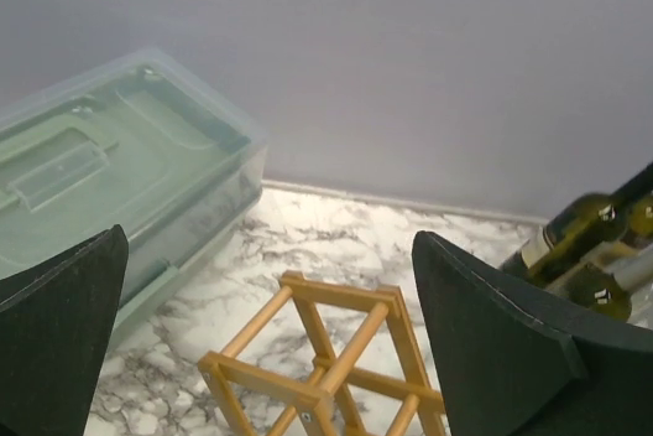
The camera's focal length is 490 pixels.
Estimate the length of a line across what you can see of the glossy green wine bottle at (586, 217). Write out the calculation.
True span ≈ 6.5 cm
Opposite edges: (575, 199), (602, 242)
Span in the image = √((602 - 575)² + (242 - 199)²) = 51 px
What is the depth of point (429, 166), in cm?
78.9
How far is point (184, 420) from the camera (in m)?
0.511
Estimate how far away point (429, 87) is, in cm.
66.6
